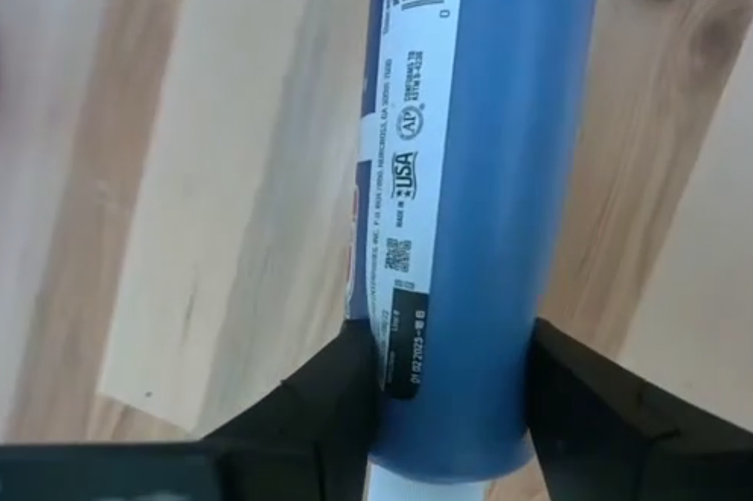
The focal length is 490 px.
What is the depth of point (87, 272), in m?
0.177
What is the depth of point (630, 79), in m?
0.143
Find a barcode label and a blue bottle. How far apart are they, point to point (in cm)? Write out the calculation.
Barcode label: pixel (398, 246), depth ≈ 8.8 cm
Blue bottle: pixel (480, 40), depth ≈ 8.1 cm
Difference in the image plane ≈ 3.7 cm
Depth difference = 8.8 - 8.1 = 0.7 cm
Straight-line distance = √(difference in the image plane² + depth difference²) = √(3.7² + 0.7²) = 3.8 cm
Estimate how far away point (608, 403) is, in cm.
6.8
